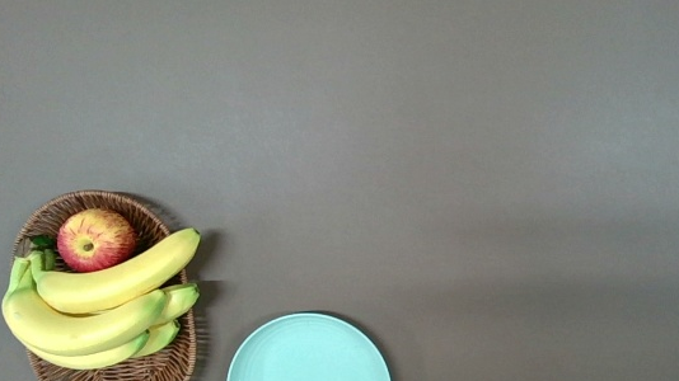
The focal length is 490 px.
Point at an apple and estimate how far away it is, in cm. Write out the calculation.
Position in the image: (97, 239)
Opposite edges: (86, 209), (105, 267)
Size in the image = √((105 - 86)² + (267 - 209)²) = 61 px
Actual size ≈ 6.6 cm
Depth = focal length · actual size / size in the image = 490 · 6.6 / 61 = 53.0 cm
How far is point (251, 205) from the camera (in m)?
0.587
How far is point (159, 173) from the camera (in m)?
0.583
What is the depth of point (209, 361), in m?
0.612
